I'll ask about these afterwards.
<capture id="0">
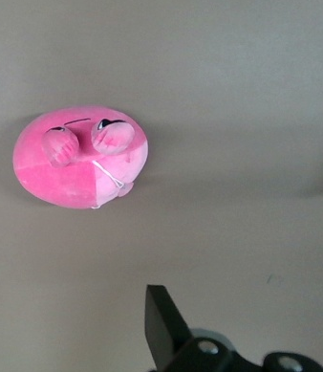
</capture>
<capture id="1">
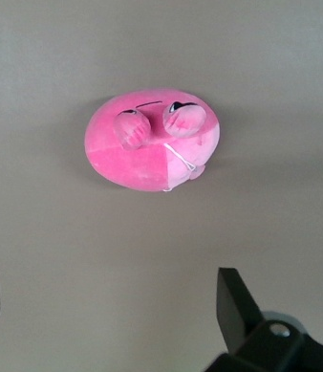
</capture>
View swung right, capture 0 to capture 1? No
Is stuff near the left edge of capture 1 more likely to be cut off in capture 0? Yes
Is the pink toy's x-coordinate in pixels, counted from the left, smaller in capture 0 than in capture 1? Yes
